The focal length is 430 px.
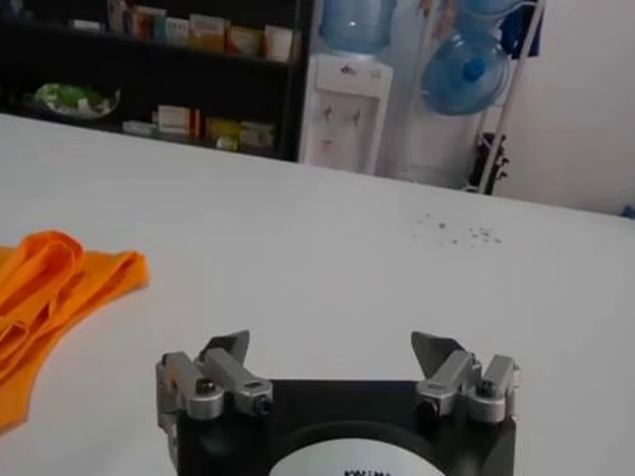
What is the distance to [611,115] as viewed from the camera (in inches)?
70.07

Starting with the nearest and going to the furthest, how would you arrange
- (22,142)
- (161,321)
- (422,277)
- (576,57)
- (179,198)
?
(161,321)
(422,277)
(179,198)
(22,142)
(576,57)

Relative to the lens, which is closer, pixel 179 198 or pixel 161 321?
pixel 161 321

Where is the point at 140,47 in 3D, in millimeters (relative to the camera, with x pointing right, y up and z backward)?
(-765, 822, -1835)

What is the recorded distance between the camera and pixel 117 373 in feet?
0.919

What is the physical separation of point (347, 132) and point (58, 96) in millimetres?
1211

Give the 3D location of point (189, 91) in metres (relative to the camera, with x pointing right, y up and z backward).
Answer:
(-0.567, 0.649, -1.889)

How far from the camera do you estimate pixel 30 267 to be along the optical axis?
315mm

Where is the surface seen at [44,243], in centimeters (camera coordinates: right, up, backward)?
(-21.0, -0.4, -32.3)

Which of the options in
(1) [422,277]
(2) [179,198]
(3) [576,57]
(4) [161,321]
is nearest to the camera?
(4) [161,321]

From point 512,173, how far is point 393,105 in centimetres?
62.7

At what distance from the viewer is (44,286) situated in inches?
12.49

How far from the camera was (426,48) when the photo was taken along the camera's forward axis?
1477 mm

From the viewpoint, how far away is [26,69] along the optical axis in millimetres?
1934

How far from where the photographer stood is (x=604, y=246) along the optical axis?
572mm

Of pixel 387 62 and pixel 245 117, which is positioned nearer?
pixel 387 62

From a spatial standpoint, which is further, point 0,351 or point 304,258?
point 304,258

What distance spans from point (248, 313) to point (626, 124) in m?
2.036

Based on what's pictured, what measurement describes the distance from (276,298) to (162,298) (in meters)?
0.096

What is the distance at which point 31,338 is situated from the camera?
286 millimetres

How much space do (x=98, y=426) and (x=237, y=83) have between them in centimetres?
179.6

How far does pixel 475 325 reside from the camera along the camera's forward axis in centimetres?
38.0

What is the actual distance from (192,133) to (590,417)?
1843mm
